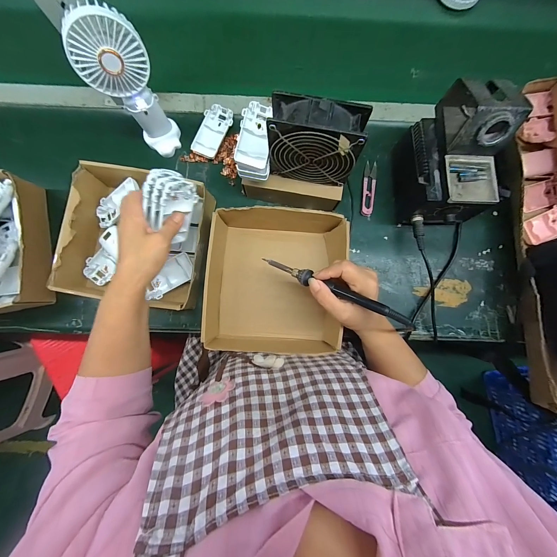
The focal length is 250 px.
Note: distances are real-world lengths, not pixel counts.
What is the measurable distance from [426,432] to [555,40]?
31.02 inches

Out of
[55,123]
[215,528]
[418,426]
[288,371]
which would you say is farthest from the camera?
[55,123]

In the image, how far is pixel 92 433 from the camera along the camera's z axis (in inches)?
10.93

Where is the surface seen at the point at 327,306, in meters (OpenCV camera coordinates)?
(0.062, 0.035, 0.311)

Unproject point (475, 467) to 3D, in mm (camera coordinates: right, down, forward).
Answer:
(159, 153, 200)

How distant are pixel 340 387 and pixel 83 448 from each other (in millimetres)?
286

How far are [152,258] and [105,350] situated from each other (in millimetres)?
132

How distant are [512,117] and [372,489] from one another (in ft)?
1.407

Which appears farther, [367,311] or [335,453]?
[367,311]

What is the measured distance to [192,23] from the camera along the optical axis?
1.668 ft

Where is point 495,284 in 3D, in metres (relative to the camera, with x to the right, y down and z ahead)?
(0.393, 0.011, 0.447)

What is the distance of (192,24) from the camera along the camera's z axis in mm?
510

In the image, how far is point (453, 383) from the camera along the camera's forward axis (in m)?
1.215

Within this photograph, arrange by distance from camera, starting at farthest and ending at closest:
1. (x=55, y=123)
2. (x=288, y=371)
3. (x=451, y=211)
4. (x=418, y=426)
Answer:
(x=55, y=123) → (x=451, y=211) → (x=288, y=371) → (x=418, y=426)

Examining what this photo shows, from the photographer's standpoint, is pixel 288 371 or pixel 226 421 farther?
pixel 288 371

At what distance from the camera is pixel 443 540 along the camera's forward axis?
0.511 feet

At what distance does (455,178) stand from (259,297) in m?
0.348

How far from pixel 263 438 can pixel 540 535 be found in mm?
203

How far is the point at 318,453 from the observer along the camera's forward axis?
0.695 ft

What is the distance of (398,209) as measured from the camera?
1.445 ft

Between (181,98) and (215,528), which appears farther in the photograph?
(181,98)

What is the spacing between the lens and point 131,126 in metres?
0.479

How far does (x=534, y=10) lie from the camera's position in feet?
1.672
